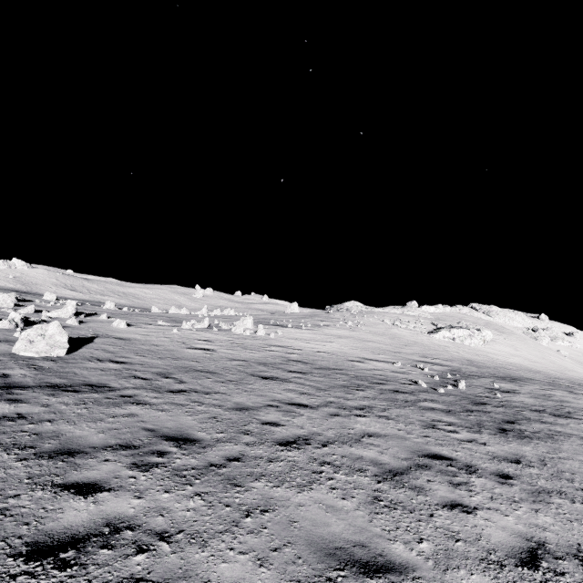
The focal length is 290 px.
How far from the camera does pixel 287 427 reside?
7242mm

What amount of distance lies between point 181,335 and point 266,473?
16.8 metres

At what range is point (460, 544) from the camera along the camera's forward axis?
159 inches

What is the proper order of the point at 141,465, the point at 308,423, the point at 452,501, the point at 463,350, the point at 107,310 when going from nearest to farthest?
1. the point at 141,465
2. the point at 452,501
3. the point at 308,423
4. the point at 107,310
5. the point at 463,350

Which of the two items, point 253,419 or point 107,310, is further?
point 107,310

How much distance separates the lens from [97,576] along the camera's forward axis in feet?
9.23

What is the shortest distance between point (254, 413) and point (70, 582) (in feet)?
17.6

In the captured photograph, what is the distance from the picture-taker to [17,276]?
215 feet

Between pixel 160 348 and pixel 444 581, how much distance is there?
14.6 m

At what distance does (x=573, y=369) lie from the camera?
4638cm

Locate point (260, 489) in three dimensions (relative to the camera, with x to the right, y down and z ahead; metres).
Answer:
(-0.49, 3.12, 4.59)

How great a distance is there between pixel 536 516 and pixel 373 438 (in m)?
3.18

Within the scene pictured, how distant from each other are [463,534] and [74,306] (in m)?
27.0

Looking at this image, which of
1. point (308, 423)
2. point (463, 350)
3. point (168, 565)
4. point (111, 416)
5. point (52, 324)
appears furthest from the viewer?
point (463, 350)

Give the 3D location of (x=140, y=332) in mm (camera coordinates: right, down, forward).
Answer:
(-10279, 2764, 19875)

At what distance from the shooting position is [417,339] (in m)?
38.7

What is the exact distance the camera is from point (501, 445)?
26.8 ft

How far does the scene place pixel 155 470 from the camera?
184 inches

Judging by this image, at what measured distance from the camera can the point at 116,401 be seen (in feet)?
24.1

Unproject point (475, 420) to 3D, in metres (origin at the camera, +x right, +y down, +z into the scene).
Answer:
(6.44, 4.53, 10.23)

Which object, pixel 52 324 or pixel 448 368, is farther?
pixel 448 368

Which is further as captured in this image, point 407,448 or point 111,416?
point 407,448

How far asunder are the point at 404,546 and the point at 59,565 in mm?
3945
